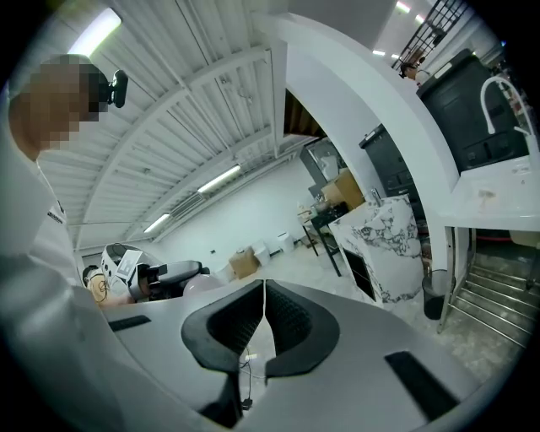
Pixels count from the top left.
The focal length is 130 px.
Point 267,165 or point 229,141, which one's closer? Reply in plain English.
Point 229,141 is closest.
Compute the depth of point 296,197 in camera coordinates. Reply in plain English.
Roughly 411 cm.
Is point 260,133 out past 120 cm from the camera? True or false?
True
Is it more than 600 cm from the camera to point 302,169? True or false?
False
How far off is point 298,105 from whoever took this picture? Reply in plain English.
194 cm.
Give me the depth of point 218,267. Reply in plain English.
412 cm from the camera.
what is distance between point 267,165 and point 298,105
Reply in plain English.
Just about 214 cm.
